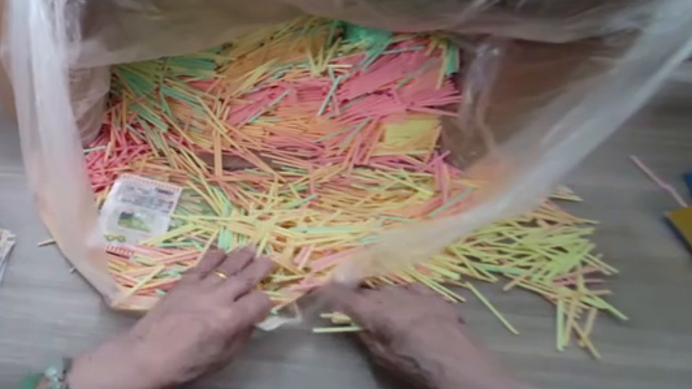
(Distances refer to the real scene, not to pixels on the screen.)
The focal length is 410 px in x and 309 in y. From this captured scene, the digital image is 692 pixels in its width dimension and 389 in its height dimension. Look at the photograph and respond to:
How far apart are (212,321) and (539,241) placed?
0.384m

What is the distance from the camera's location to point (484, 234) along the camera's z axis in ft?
1.791

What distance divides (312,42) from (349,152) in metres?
0.169

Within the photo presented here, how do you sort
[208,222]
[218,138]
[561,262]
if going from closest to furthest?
[208,222], [218,138], [561,262]

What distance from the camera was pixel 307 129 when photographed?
0.490 m

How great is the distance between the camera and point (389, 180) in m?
0.501

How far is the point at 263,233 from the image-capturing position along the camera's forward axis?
39.3cm

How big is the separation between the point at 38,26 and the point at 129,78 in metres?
0.192

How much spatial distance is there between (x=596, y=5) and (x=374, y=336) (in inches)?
12.85

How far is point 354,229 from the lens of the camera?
44.0 cm

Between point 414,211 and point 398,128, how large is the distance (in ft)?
0.406

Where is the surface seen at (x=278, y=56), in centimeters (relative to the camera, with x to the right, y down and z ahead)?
(-6.6, -20.3, 45.3)

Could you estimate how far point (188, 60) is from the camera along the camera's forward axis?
1.400 feet

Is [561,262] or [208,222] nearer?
[208,222]

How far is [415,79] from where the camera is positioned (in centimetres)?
51.2

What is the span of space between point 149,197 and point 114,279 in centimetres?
10.8

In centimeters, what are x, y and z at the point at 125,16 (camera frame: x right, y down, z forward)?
(-13.3, -15.6, 22.7)

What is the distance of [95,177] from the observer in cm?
34.9

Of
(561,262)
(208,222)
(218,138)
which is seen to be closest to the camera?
(208,222)

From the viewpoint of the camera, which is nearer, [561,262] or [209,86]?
[209,86]

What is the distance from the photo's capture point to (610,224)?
0.622 metres

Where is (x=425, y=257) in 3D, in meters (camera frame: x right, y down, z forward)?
(0.066, 0.077, 0.463)
